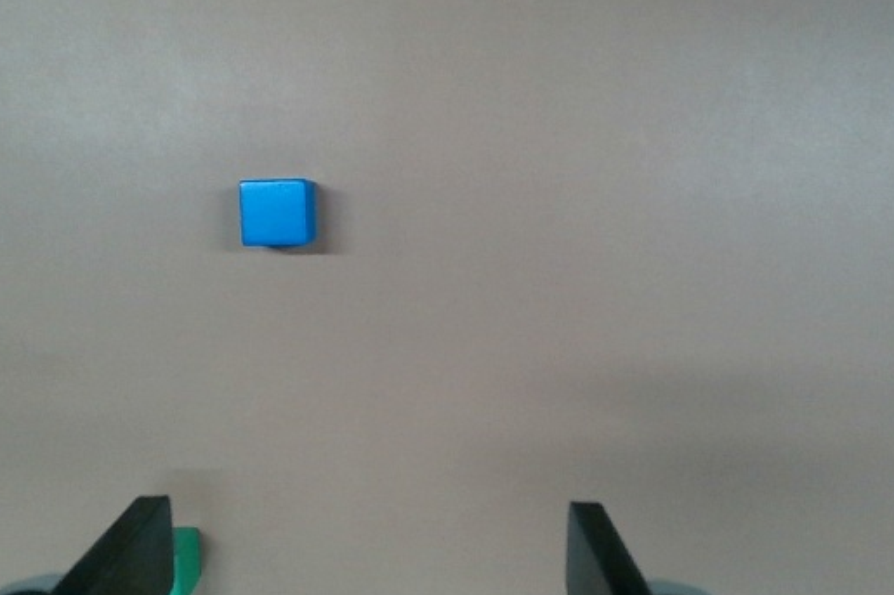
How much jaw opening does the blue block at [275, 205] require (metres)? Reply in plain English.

The breadth of the blue block at [275, 205] is about 0.055 m.

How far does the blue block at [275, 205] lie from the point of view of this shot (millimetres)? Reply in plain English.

From where the picture was taken, the blue block at [275, 205] is about 510 mm away.

